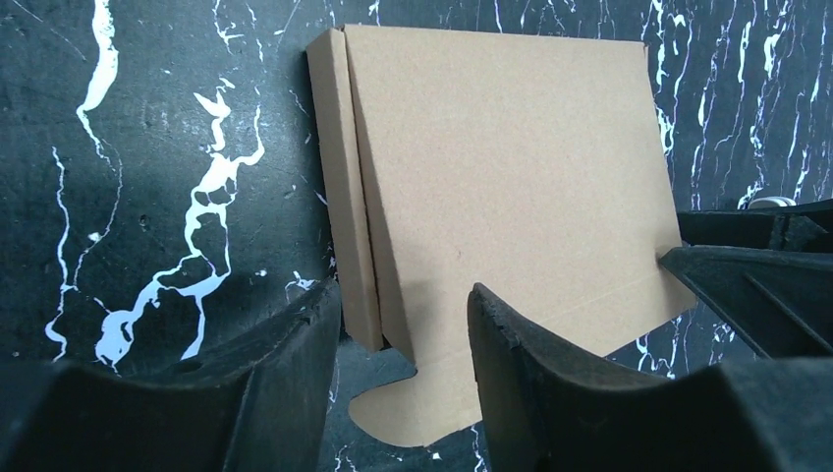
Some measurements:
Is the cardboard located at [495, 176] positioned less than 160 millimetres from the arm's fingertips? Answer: Yes.
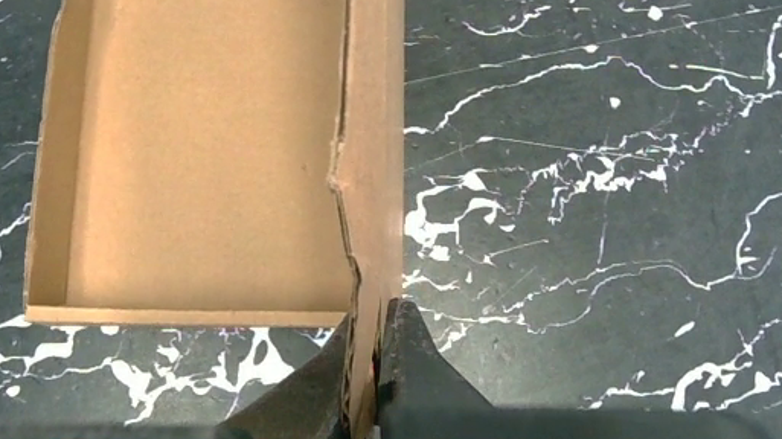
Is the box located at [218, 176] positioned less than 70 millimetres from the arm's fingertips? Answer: No.
